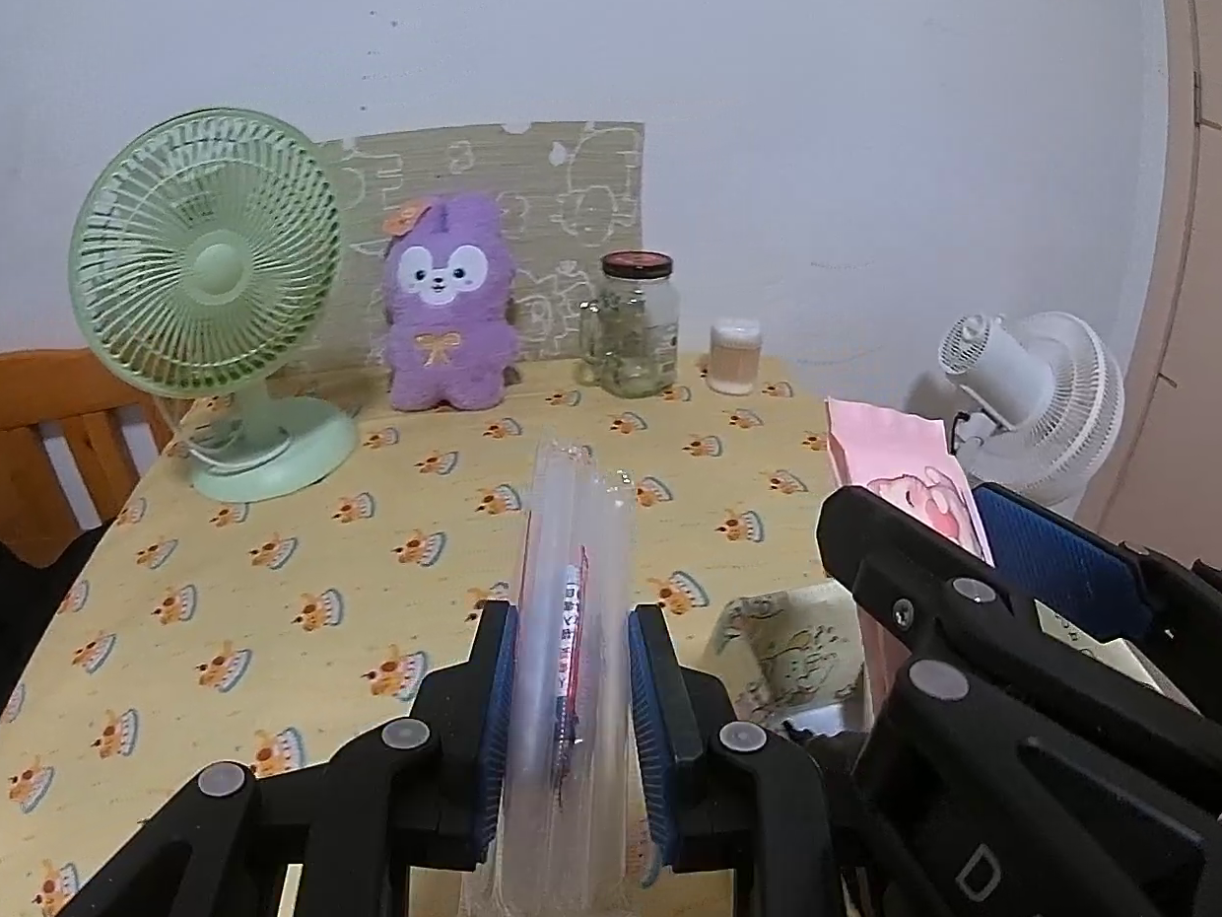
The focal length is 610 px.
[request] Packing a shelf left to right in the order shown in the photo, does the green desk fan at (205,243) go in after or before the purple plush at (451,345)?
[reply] before
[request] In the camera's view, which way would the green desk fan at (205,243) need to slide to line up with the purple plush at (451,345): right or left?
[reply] right
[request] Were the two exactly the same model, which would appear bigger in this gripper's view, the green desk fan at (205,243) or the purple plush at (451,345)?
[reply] the green desk fan
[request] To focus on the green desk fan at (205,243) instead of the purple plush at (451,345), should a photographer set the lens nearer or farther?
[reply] nearer
